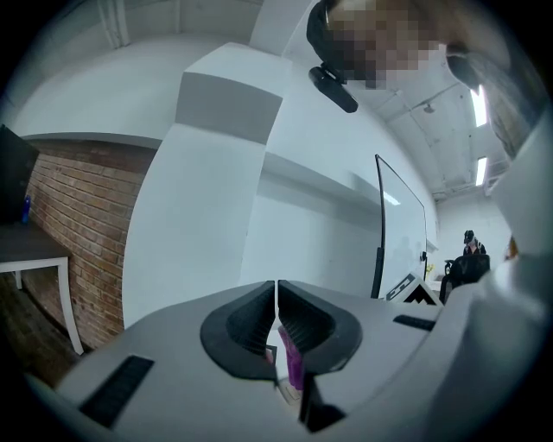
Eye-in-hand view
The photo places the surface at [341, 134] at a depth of 77.8 cm.
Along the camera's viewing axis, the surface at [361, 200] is 80.3 cm out.
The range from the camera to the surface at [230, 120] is 42.3 cm.
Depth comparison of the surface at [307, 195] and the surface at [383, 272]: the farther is the surface at [307, 195].
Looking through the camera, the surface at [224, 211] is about 41.8 cm away.
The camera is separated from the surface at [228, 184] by 43.5 cm.
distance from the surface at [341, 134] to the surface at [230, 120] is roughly 77.3 cm
